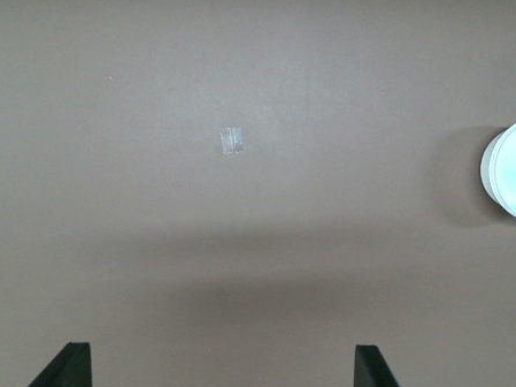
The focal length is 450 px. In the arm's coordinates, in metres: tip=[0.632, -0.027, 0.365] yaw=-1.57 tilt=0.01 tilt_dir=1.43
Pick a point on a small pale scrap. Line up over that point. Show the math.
Small pale scrap: pixel (232, 144)
Spot straight below the gripper: (249, 210)
Gap right in the picture ~ -0.018 m
Gap up in the picture ~ 0.078 m
Picture right, in the arm's axes = (cos(yaw), sin(yaw)) = (cos(-1.57), sin(-1.57)) = (0.001, -1.000)
Picture up, in the arm's axes = (-sin(yaw), cos(yaw)) = (1.000, 0.001)
Move = gap right * picture right + gap up * picture up = -0.018 * (0.001, -1.000) + 0.078 * (1.000, 0.001) = (0.078, 0.018) m
Target = tip + move = (0.632, -0.027) + (0.078, 0.018) = (0.710, -0.009) m
Length of the move = sqrt(0.078**2 + 0.018**2) = 0.080 m
Lined up before moving (within 0.02 m)? 0.080 >= 0.02, so no
